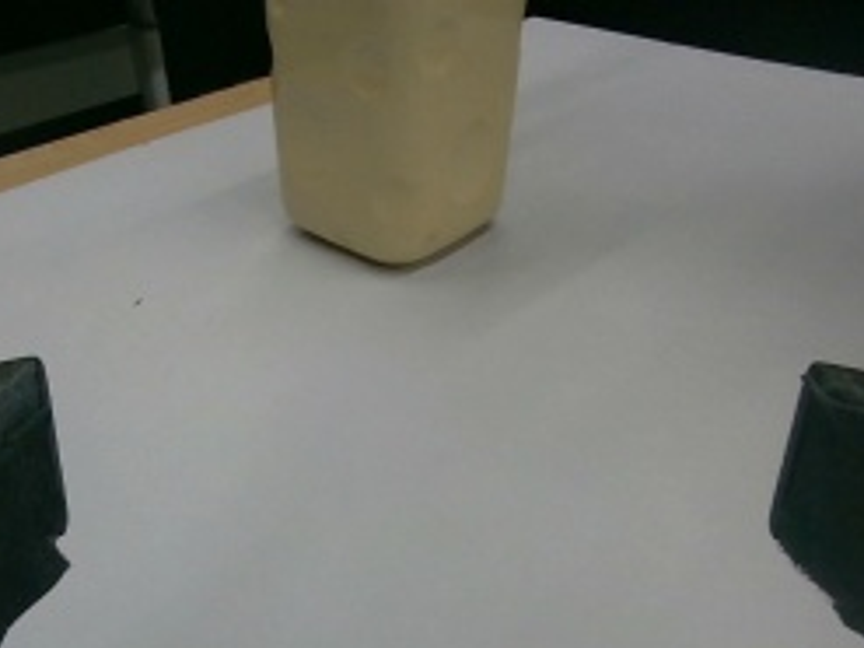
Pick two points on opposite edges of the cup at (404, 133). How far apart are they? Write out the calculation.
Real span ≈ 9.6 cm
Edge pixels: (278, 133), (508, 133)
Span in pixels = 508 - 278 = 230 px
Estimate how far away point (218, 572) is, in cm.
20.7
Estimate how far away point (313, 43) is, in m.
0.283
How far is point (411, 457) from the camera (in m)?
0.241
